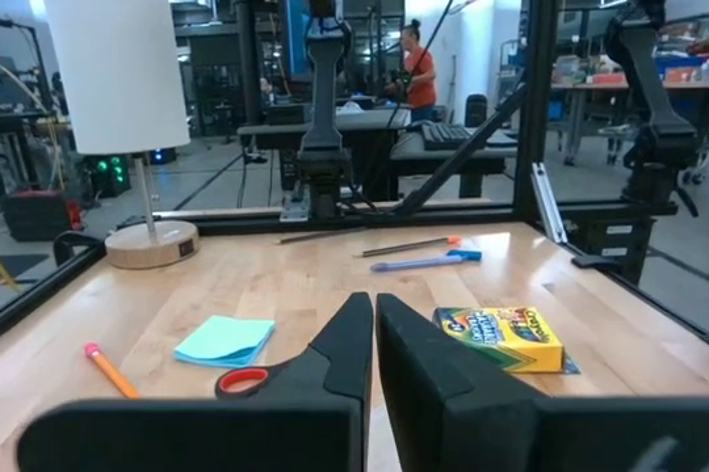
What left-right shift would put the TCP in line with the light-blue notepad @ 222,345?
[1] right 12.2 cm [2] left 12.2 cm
2
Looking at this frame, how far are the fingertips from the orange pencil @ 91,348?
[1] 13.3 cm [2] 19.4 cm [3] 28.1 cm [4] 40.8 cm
4
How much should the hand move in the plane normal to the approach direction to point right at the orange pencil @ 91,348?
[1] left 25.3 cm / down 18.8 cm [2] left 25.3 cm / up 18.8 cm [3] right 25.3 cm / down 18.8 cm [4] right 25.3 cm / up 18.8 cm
1
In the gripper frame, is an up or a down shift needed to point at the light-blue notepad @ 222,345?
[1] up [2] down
2
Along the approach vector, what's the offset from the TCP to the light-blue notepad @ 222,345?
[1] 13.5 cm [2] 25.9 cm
2
